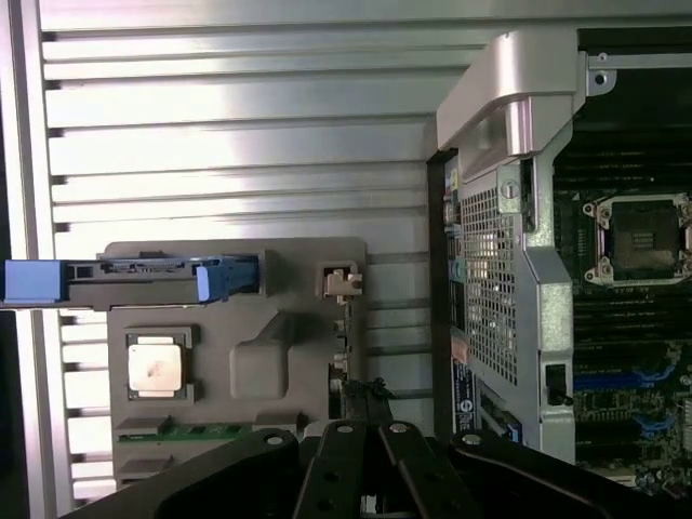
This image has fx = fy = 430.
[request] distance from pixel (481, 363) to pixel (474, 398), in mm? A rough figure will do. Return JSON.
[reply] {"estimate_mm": 87}
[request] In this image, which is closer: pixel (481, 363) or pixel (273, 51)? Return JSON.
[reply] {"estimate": "pixel (481, 363)"}
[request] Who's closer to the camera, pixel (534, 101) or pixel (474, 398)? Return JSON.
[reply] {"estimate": "pixel (534, 101)"}
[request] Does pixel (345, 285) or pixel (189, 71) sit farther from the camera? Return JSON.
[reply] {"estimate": "pixel (189, 71)"}
